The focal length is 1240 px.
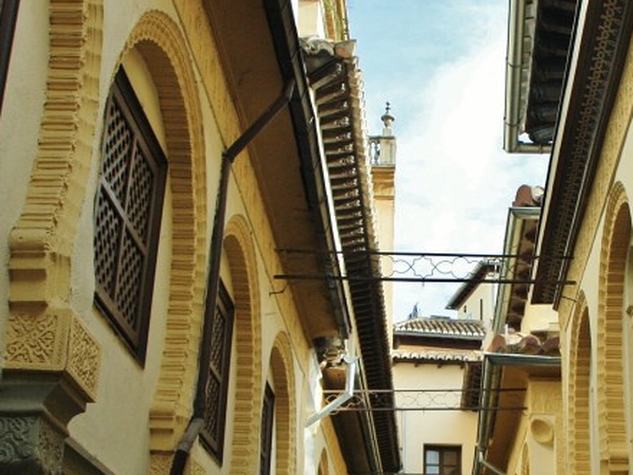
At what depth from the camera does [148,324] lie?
9139 mm

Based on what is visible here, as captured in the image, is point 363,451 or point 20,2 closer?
point 20,2

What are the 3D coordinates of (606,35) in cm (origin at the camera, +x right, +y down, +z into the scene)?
(254, -178, 1081)

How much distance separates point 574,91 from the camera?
463 inches

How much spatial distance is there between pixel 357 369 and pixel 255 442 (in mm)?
6982

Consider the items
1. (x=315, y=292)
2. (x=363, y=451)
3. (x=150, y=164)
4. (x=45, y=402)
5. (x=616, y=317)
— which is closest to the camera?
(x=45, y=402)

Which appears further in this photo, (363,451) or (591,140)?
(363,451)

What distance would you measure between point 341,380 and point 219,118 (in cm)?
944

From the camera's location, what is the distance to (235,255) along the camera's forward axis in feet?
40.0

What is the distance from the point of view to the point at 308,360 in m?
17.3

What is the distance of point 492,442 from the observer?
22.7 m

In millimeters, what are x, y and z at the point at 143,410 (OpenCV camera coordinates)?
(-1234, 1245, 9001)

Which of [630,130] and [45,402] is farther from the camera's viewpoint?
[630,130]

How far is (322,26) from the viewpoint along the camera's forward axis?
16.6m

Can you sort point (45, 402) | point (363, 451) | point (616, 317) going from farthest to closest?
point (363, 451) > point (616, 317) > point (45, 402)

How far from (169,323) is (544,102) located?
7.50 metres

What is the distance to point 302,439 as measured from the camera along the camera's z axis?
54.2ft

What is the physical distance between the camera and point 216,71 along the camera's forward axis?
419 inches

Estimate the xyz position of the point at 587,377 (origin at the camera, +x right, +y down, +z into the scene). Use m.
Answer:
(3.11, 1.60, 13.95)

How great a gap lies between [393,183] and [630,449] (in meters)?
24.2

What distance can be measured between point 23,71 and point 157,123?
2935 mm

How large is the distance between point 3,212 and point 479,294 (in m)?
40.1

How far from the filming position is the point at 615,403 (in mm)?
11712
